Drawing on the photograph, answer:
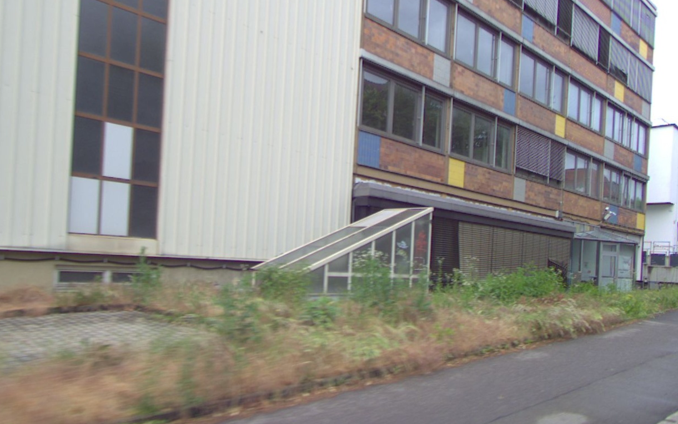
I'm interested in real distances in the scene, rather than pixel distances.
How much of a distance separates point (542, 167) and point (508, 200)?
5.94 meters

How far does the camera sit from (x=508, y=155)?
951 inches

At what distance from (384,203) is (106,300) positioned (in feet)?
29.0

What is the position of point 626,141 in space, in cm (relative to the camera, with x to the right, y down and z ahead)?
(1600, -375, 3359)

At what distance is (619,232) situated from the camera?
30293mm

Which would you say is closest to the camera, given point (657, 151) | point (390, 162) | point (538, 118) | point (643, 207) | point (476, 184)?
point (390, 162)

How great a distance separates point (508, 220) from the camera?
22217 millimetres

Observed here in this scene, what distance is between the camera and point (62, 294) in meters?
9.78

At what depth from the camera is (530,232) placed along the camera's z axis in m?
23.7

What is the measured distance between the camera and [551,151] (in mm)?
26312

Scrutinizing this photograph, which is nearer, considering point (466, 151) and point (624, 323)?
point (624, 323)

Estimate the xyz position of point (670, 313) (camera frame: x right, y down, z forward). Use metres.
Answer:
(7.37, 2.21, 13.22)

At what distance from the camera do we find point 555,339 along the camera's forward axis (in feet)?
29.1

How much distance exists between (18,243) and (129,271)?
245 centimetres

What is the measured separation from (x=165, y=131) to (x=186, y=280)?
10.6 feet

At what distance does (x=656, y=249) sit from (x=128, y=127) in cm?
4073

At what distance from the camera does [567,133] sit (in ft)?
90.8

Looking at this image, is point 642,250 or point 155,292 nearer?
point 155,292

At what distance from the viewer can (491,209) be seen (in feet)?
69.1

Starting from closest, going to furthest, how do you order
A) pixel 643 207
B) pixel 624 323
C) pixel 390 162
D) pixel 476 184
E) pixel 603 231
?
pixel 624 323, pixel 390 162, pixel 476 184, pixel 603 231, pixel 643 207

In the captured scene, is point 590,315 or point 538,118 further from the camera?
point 538,118

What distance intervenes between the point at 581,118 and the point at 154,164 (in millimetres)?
23738

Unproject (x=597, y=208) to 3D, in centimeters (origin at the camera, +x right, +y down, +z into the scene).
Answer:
(1322, -8, 3037)
